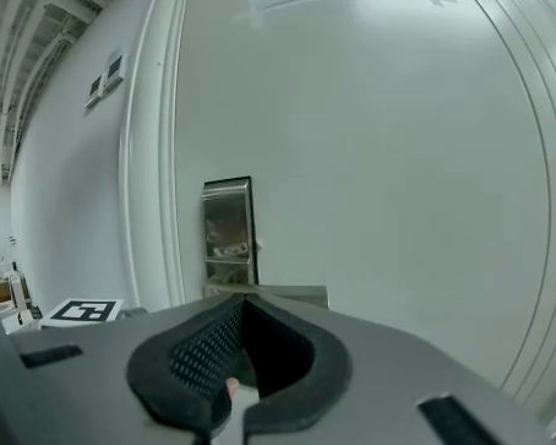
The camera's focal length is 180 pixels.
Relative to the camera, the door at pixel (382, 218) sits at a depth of 19.3 cm.
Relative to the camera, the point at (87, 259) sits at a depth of 34.4 cm.
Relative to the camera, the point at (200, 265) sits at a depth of 25.0 cm.
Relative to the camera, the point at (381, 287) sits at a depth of 19.8 cm.
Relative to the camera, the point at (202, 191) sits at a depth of 23.9 cm.
